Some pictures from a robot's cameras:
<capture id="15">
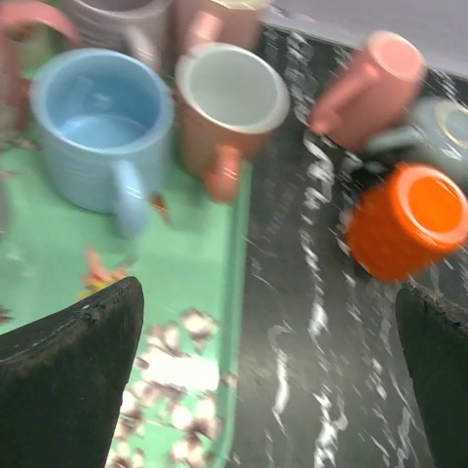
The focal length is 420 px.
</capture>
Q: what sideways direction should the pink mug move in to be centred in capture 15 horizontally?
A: left
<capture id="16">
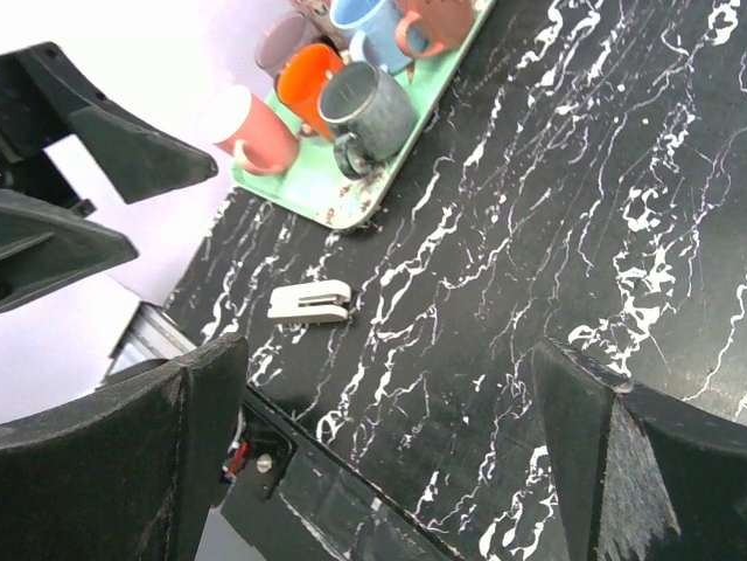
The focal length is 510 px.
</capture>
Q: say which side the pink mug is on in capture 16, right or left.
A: left
